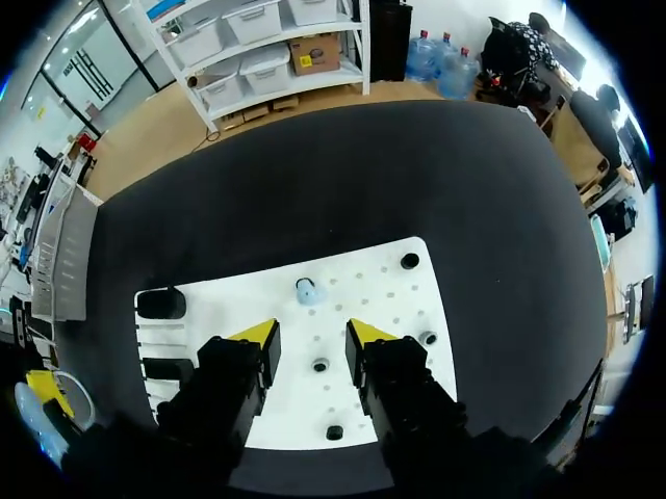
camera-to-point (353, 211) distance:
18.8 centimeters
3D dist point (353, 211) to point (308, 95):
157.7 centimeters
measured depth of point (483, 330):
13.8 centimeters
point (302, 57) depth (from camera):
106.2 centimeters
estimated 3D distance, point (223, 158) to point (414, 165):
21.4 centimeters
